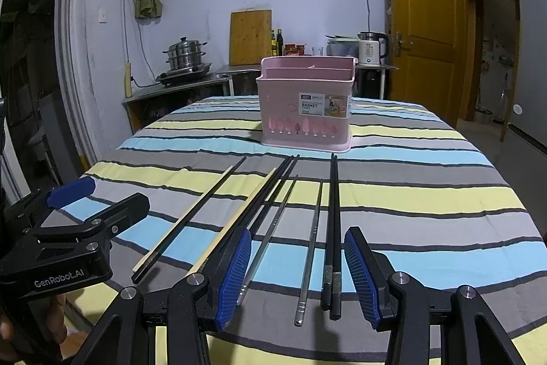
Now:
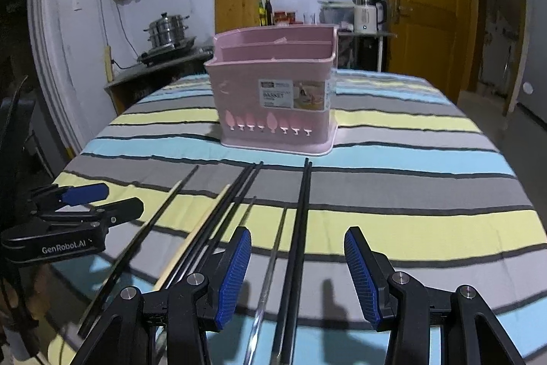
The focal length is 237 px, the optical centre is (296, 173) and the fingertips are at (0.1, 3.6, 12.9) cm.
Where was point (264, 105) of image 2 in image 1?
[301, 113]
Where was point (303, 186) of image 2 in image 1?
[333, 169]
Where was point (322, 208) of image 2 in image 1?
[348, 181]
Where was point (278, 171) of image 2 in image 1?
[312, 161]
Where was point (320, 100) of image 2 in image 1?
[344, 110]
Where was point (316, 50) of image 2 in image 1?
[340, 74]
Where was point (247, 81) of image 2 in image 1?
[288, 94]
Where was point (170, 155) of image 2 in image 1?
[217, 149]
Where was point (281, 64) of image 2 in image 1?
[316, 82]
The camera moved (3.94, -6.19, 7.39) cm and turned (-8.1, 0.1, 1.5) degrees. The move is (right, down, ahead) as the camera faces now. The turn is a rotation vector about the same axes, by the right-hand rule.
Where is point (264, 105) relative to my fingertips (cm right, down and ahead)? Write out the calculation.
In image 1: (301, 113)
Lens distortion: small
With the camera's turn undone = (301, 113) rotated by (8.1, -0.1, -1.5) degrees = (299, 76)
Shift in x = 299 − 264 = 35 px
Pixels from centre = 299 − 296 = 3 px
Depth = (focal length × move right − pixels from centre × move ahead) / shift = (237 × 3.94 − 3 × 7.39) / 35 = (933.78 − 22.17) / 35 = 911.61 / 35 = 26.0 cm
Right of the camera ≈ -3.6 cm
Down from the camera ≈ -7.7 cm
Offset = (right, down, depth) − fingertips = (-3.6, -7.7, 26.0) − (0.1, 3.6, 12.9) = (-3.7, -11.3, 13.1) cm
Is that point where the fingertips would close? no
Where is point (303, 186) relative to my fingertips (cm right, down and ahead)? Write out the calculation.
In image 1: (333, 169)
Lens distortion: small
With the camera's turn undone = (333, 169) rotated by (8.1, -0.1, -1.5) degrees = (332, 134)
Shift in y = 134 − 186 = -52 px
Pixels from centre = 134 − 173 = -39 px
Depth = (focal length × move down − pixels from centre × move ahead) / shift = (237 × (-6.19) − (-39) × 7.39) / (-52) = (-1467.03 − (-288.21)) / (-52) = -1178.82 / (-52) = 22.7 cm
Right of the camera = (x − centre x) × depth / focal length = (303 − 296) × 22.7 / 237 = 0.7 cm
Down from the camera = (y − centre y) × depth / focal length = (186 − 173) × 22.7 / 237 = 1.2 cm
Offset = (right, down, depth) − fingertips = (0.7, 1.2, 22.7) − (0.1, 3.6, 12.9) = (0.6, -2.4, 9.8) cm
Is that point where the fingertips would close? no
